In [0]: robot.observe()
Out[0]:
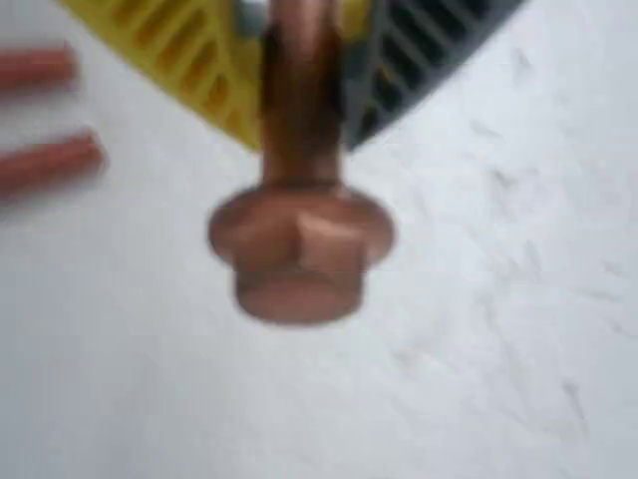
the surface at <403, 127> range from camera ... 20.8 centimetres.
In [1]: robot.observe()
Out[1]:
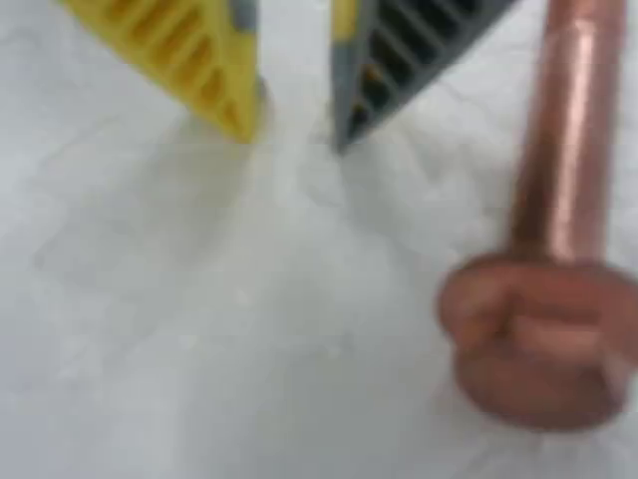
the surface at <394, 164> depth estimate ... 11.1 centimetres.
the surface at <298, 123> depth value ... 11.0 centimetres.
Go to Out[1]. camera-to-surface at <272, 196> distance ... 11.5 centimetres.
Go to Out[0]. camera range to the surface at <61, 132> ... 21.9 centimetres.
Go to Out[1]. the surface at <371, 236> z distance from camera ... 11.6 centimetres.
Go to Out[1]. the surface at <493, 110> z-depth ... 10.6 centimetres.
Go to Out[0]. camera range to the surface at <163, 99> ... 21.2 centimetres.
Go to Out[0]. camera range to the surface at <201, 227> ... 22.4 centimetres.
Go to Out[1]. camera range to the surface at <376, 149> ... 11.0 centimetres.
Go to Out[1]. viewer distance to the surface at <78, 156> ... 11.5 centimetres.
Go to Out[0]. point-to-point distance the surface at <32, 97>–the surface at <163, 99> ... 6.4 centimetres.
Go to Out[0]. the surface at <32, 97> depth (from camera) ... 21.7 centimetres.
